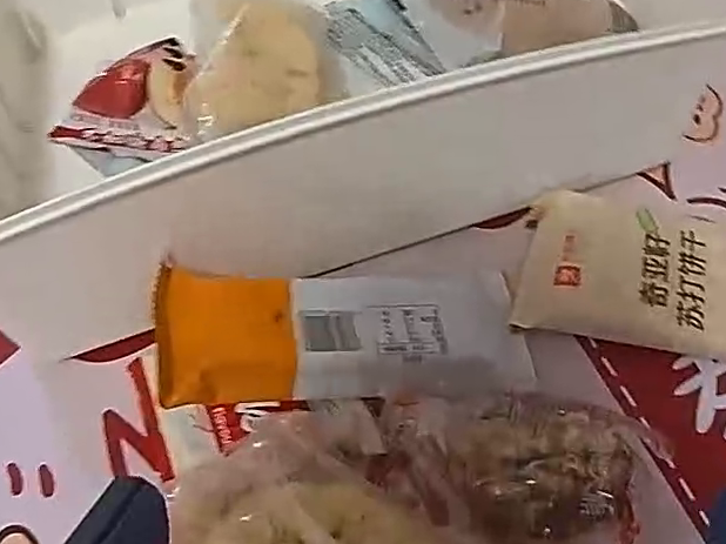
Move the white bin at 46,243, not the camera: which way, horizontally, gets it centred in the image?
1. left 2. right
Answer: 2.
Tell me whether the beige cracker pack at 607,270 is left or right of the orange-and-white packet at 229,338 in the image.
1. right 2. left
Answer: 1.
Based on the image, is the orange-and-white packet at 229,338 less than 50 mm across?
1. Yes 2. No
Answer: 1.
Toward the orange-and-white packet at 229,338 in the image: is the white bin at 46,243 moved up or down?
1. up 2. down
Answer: 2.
